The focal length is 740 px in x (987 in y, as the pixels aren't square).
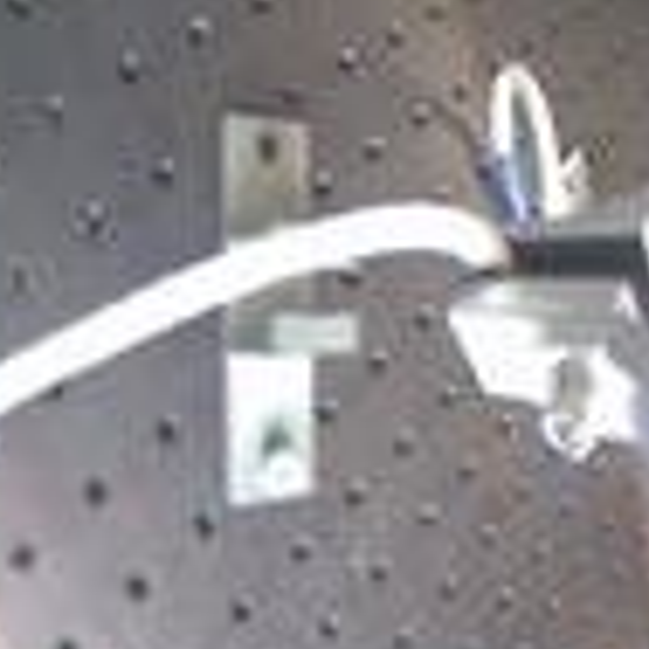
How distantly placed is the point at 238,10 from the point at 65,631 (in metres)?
0.146

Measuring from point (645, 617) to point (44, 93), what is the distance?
0.342 meters

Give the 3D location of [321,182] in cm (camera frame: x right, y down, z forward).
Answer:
(-0.1, -3.5, 23.9)

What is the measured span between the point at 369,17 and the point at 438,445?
0.118 m

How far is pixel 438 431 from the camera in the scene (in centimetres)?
26.5

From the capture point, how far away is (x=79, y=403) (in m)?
0.189

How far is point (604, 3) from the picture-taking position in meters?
0.336

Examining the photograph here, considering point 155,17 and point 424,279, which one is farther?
point 424,279

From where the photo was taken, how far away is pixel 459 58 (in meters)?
0.273

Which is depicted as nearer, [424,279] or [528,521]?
[424,279]

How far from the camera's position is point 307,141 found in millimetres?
229

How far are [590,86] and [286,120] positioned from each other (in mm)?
172

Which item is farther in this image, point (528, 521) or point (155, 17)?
point (528, 521)

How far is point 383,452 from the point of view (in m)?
0.250

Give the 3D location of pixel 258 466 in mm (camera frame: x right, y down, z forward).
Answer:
(-20, 32, 218)

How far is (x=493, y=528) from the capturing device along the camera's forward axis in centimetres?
28.4

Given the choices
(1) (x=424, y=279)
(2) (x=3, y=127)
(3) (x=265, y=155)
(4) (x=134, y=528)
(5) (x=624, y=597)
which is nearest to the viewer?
(2) (x=3, y=127)

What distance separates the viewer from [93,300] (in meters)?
0.192

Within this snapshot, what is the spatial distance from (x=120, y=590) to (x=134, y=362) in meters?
0.048

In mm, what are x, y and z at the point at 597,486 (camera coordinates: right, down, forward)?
(128, 57, 326)

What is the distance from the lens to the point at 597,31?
33.0 centimetres

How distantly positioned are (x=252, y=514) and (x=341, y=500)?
3.4cm

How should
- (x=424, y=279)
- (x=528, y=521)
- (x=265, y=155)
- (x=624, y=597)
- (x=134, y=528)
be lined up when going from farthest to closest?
1. (x=624, y=597)
2. (x=528, y=521)
3. (x=424, y=279)
4. (x=265, y=155)
5. (x=134, y=528)
